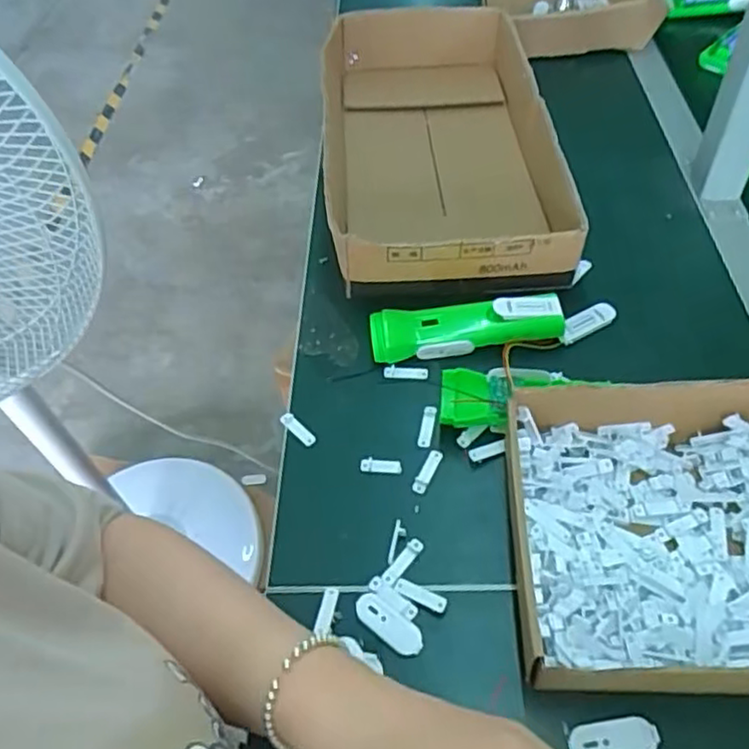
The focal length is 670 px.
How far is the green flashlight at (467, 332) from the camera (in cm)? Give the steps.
Opposite edges: (370, 339), (564, 318)
True size ≈ 17.0 cm
Size in pixels = √((564 - 370)² + (339 - 318)²) = 195 px
Depth = focal length × true size / size in pixels = 670 × 17.0 / 195 = 58.4 cm
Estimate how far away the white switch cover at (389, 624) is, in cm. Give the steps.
Opposite edges: (358, 598), (420, 651)
True size ≈ 5.4 cm
Size in pixels = √((420 - 358)² + (651 - 598)²) = 82 px
Depth = focal length × true size / size in pixels = 670 × 5.4 / 82 = 44.1 cm
